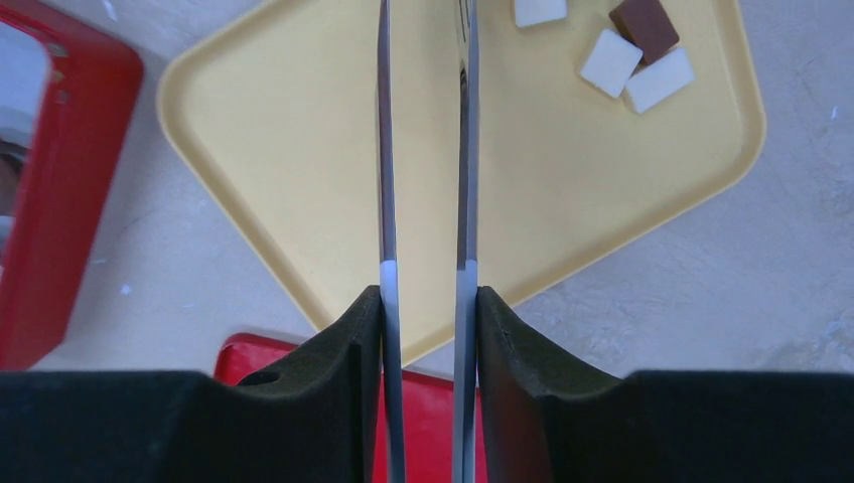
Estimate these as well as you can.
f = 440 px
If something struck the red box @ (96, 65) on its left as seen in the photo, would the red box @ (96, 65) move toward the edge or the middle of the frame? the middle
If the gripper needs to reach the white square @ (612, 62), does it go left or right from the camera's viewpoint? right
From the camera's view, to sweep the white square away from the gripper, do you sweep to the right? yes
